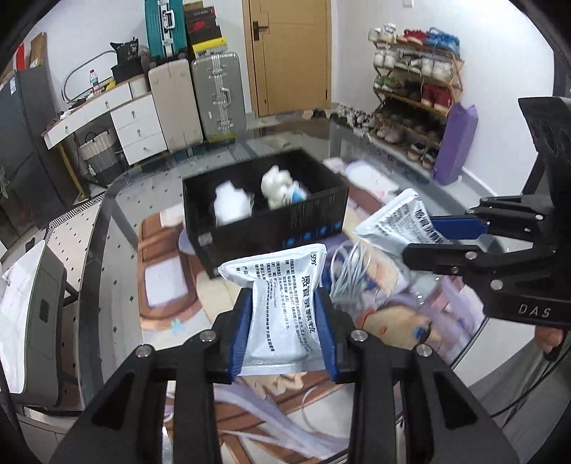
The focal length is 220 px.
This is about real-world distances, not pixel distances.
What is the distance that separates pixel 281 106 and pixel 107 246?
2222 millimetres

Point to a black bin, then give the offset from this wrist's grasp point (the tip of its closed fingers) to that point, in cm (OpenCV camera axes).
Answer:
[271,228], offset (-1.3, -4.3, 9.2)

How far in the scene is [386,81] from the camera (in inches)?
46.71

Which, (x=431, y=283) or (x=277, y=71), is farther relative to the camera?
(x=277, y=71)

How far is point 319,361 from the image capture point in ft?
0.345

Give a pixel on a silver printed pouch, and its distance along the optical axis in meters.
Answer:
(281, 303), 0.120 meters

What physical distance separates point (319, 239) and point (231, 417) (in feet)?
0.727

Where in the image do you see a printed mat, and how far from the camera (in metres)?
(167,281), 0.239 metres

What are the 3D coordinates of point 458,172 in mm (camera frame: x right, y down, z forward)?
(1199, -442, 1108)

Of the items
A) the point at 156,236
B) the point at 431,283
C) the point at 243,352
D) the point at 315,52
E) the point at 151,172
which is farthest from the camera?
the point at 315,52

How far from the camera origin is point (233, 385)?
0.161 meters

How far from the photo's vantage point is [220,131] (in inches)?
58.60

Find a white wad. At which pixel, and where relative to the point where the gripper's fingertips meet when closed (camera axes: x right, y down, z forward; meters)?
(230, 205), offset (-0.060, -0.070, 0.110)

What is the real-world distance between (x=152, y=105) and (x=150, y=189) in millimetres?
1214

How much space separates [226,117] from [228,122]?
43 millimetres

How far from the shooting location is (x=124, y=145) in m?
1.212

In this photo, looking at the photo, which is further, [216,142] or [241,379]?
[216,142]

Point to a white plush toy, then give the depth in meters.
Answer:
(280, 187), 0.273 meters

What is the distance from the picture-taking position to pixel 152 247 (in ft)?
0.913

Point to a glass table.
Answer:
(106, 228)

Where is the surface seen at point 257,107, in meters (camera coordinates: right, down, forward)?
(-0.265, -1.310, 1.929)

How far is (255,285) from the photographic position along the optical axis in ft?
0.397

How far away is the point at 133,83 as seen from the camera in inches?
37.61
